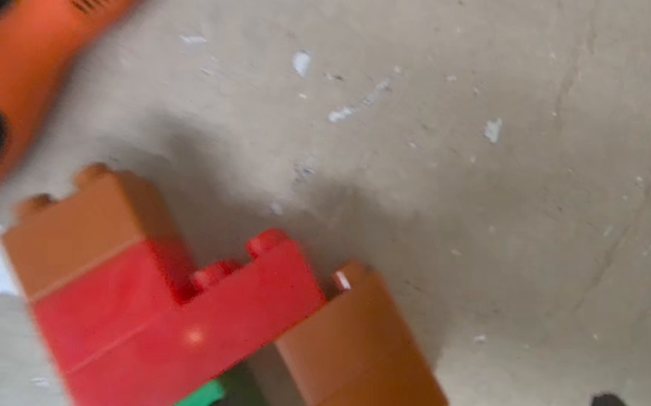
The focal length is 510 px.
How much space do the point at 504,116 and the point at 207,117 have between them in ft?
0.34

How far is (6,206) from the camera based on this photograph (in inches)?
7.14

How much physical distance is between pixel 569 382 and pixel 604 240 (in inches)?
1.82

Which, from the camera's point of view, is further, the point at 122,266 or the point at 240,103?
the point at 240,103

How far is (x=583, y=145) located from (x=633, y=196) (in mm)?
25

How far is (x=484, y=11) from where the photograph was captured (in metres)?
0.18

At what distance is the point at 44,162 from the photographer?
7.14 inches

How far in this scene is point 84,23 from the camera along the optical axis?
0.542ft

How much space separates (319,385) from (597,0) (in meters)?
0.16

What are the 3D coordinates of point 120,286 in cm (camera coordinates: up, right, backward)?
(-1.9, -5.1, -14.7)

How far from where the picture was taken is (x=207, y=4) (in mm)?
183

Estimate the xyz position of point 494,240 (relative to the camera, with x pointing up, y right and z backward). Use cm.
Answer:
(-1.2, 5.9, -17.3)

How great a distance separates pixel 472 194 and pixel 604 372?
71 millimetres

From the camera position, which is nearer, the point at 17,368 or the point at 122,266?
the point at 122,266

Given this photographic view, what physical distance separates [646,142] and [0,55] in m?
0.21

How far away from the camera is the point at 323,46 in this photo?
0.18 m

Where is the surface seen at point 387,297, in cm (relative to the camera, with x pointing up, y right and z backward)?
(-2.3, 1.8, -14.4)

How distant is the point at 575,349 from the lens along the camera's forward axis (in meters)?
0.17

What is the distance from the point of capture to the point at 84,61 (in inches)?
7.20

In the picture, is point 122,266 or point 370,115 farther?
point 370,115

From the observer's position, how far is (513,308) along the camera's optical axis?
171 mm
